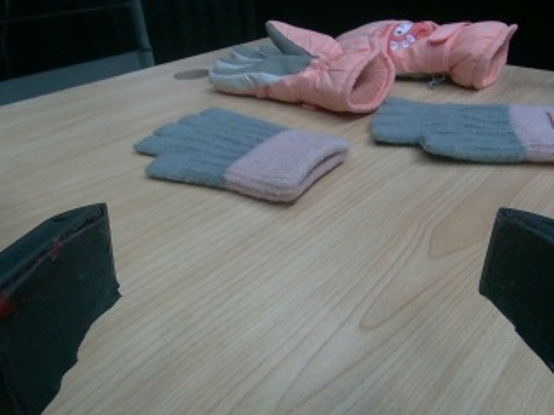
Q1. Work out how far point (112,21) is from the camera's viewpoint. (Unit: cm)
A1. 146.7

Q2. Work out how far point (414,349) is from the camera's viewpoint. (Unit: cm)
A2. 14.7

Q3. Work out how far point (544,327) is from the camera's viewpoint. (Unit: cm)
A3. 7.5

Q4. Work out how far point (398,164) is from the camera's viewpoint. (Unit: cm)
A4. 26.9

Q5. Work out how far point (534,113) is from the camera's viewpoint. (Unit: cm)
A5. 30.4

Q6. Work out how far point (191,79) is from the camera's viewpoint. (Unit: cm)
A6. 47.2

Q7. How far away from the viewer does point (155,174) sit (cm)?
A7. 26.3

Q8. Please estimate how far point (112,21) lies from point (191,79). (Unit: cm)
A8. 127.9

